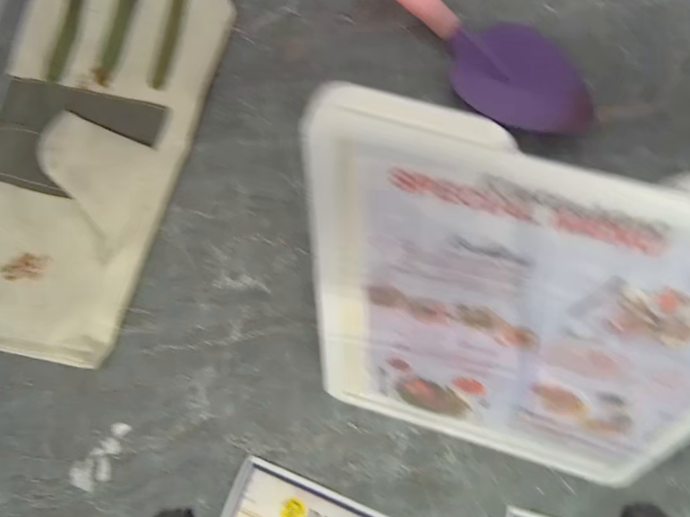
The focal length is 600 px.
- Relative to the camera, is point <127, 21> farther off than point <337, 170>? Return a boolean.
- true
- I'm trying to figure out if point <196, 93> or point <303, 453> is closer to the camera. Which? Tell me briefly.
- point <303, 453>
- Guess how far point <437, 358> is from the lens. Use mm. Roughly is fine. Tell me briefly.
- About 273 millimetres.
